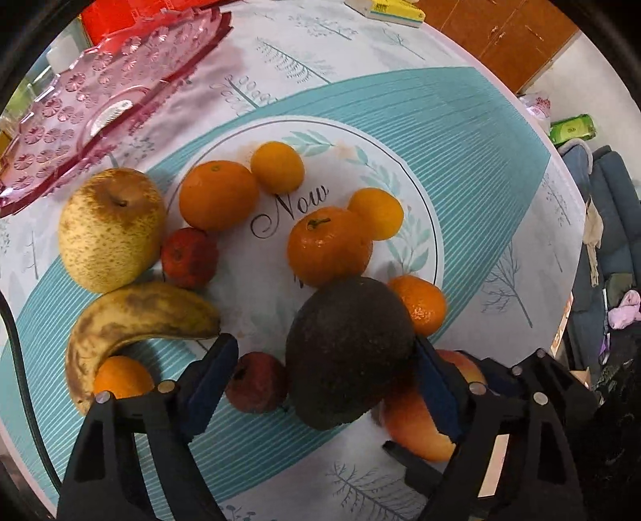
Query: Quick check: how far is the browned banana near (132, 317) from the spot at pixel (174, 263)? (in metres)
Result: The distance from the browned banana near (132, 317) to the spot at pixel (174, 263) is 0.038 meters.
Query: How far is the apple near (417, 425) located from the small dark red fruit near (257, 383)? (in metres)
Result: Between the apple near (417, 425) and the small dark red fruit near (257, 383), the distance is 0.078 meters.
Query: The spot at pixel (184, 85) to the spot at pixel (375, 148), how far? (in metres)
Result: As the crow flies, the spot at pixel (184, 85) to the spot at pixel (375, 148) is 0.202 meters.
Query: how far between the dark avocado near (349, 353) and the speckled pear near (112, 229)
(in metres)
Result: Taking depth into account, the dark avocado near (349, 353) and the speckled pear near (112, 229) are 0.115 meters apart.
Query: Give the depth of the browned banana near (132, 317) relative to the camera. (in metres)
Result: From the lens, the browned banana near (132, 317) is about 0.100 meters away.
